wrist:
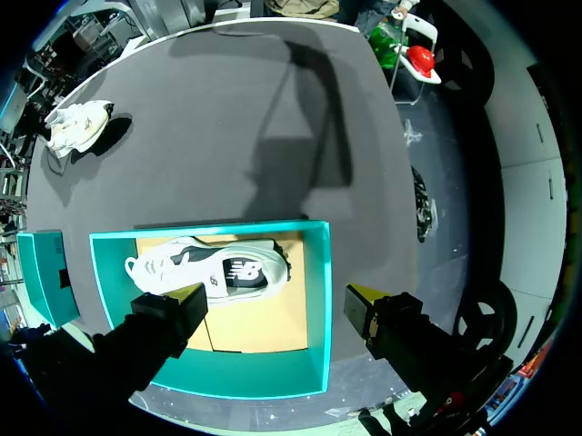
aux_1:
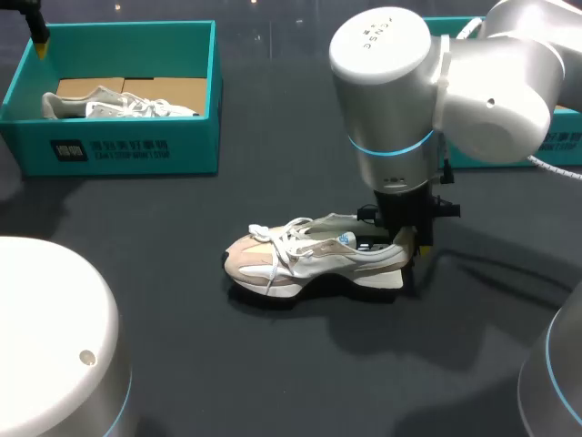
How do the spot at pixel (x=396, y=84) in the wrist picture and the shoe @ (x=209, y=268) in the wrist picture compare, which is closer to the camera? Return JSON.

{"value": "shoe @ (x=209, y=268) in the wrist picture"}

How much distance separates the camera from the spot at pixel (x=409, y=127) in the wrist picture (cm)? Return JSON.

{"value_cm": 125.6}

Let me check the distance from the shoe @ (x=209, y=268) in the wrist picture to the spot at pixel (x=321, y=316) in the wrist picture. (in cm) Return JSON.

{"value_cm": 17.2}

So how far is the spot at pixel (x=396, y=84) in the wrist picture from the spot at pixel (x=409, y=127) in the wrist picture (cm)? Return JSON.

{"value_cm": 46.9}

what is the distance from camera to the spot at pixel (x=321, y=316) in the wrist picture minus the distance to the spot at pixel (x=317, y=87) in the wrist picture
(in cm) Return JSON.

{"value_cm": -11.8}

